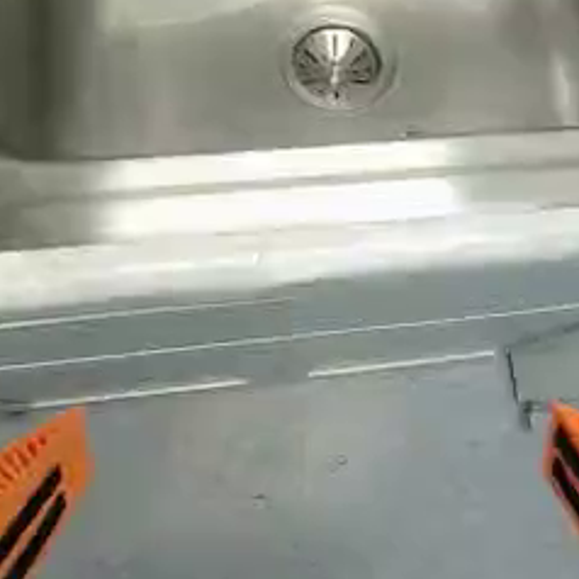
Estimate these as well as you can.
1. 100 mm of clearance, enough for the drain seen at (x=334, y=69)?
Yes.
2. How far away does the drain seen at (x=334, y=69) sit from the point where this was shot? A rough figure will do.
535 mm.
